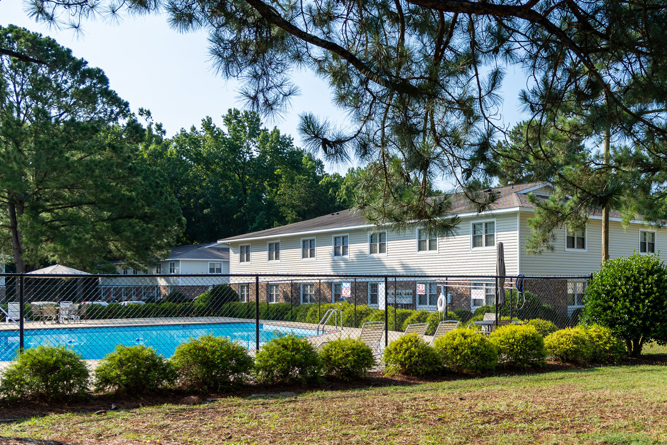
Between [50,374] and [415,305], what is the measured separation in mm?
17098

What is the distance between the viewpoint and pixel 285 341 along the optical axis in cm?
813

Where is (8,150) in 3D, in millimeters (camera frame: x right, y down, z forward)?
(-12842, -2833, 21607)

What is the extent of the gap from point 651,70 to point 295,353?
19.3 ft

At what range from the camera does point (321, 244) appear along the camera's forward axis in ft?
90.0

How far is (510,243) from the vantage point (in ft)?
64.2

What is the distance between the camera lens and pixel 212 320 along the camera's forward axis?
19417 millimetres

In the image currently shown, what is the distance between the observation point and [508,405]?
645cm

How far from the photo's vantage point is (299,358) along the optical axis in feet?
26.0

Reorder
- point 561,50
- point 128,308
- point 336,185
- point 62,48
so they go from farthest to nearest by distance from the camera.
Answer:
1. point 336,185
2. point 62,48
3. point 128,308
4. point 561,50

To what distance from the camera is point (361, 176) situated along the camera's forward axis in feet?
25.2

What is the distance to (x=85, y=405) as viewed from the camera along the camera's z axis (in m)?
6.56

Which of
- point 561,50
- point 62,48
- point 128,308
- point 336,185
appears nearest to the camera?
point 561,50

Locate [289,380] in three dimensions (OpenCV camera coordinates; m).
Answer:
(-0.65, 2.32, 8.01)

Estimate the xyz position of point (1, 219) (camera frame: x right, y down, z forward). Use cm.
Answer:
(-1572, -12, 2591)

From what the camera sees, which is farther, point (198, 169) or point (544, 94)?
point (198, 169)

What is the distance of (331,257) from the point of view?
26.7 meters

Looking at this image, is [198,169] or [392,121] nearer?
[392,121]

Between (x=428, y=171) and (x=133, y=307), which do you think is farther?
(x=133, y=307)

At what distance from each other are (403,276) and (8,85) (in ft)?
73.1

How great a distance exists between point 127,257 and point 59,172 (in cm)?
543

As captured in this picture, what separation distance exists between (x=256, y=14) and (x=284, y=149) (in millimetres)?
48518

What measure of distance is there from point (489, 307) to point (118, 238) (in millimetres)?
16970
